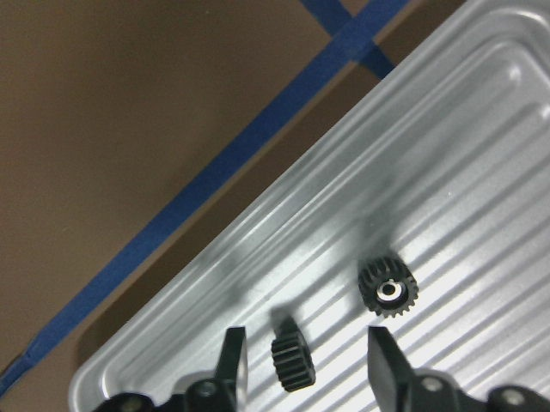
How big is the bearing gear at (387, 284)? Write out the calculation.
True span ~ 2.2 cm
Edges: (378, 259), (397, 313)
Span in pixels = sqrt((397 - 378)**2 + (313 - 259)**2) = 57 px
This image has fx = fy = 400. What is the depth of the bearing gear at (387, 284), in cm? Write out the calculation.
Distance from the camera = focal length * true span / span in pixels = 400 * 2.2 / 57 = 15.4 cm
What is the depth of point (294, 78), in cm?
14.8
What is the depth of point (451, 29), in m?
0.130
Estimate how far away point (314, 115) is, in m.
0.151
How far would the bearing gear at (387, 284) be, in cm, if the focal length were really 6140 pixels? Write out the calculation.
Distance from the camera = focal length * true span / span in pixels = 6140 * 2.2 / 57 = 237.0 cm
